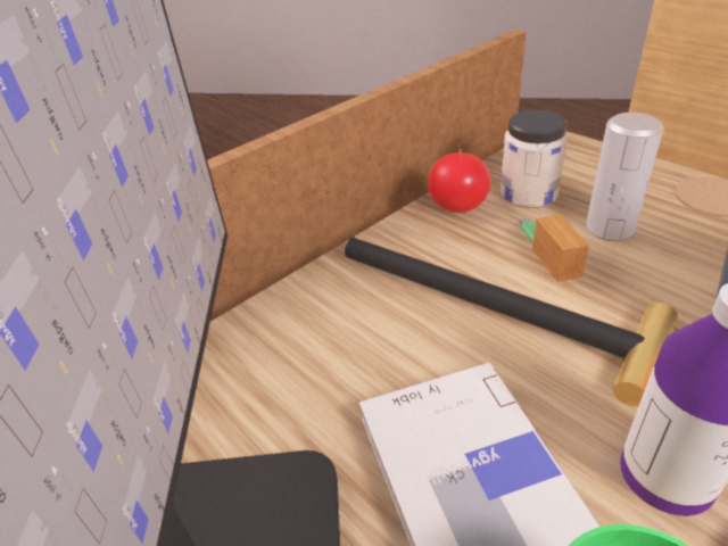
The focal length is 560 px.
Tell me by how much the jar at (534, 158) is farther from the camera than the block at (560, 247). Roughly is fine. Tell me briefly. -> 9 cm.
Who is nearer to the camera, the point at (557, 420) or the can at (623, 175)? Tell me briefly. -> I'd say the point at (557, 420).
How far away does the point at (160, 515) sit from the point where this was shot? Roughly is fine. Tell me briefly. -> About 28 cm.
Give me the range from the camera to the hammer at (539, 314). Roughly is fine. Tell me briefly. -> It's about 52 cm away.
